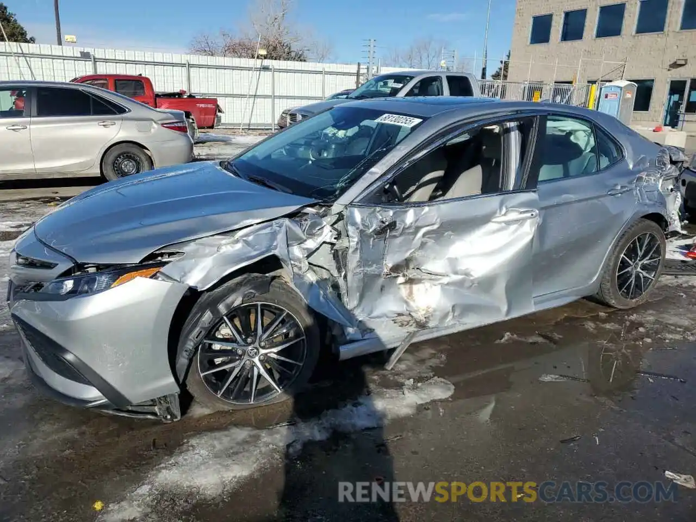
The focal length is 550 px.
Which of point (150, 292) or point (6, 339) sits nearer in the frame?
point (150, 292)

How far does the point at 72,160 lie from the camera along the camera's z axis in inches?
326

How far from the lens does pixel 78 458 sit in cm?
267

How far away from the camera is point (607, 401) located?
3.36 m

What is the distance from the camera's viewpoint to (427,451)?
280 cm

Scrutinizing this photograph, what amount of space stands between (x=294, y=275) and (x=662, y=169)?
11.2ft

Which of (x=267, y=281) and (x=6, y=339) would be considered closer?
(x=267, y=281)

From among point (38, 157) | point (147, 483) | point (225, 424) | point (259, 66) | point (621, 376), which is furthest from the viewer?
point (259, 66)

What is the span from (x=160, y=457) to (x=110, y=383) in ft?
1.48

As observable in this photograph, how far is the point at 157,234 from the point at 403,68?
23.6 meters

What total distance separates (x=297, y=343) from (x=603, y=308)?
3.01 metres

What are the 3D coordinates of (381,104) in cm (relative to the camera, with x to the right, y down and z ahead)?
(25, -115, 400)

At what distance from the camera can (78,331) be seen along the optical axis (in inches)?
97.7

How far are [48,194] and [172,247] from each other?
718 centimetres

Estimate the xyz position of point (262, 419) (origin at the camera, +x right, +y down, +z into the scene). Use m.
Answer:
(-0.47, 0.88, 3.01)

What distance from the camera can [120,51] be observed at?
64.4 ft

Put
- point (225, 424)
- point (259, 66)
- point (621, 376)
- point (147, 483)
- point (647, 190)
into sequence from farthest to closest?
point (259, 66) > point (647, 190) > point (621, 376) > point (225, 424) > point (147, 483)

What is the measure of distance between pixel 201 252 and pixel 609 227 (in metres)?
3.02

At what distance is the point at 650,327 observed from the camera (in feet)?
14.4

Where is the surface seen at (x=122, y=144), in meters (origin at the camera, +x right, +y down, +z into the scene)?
(-3.55, -1.83, 8.57)

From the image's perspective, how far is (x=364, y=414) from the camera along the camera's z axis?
3.07m

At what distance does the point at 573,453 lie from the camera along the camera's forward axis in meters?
2.85

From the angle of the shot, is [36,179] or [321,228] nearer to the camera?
[321,228]
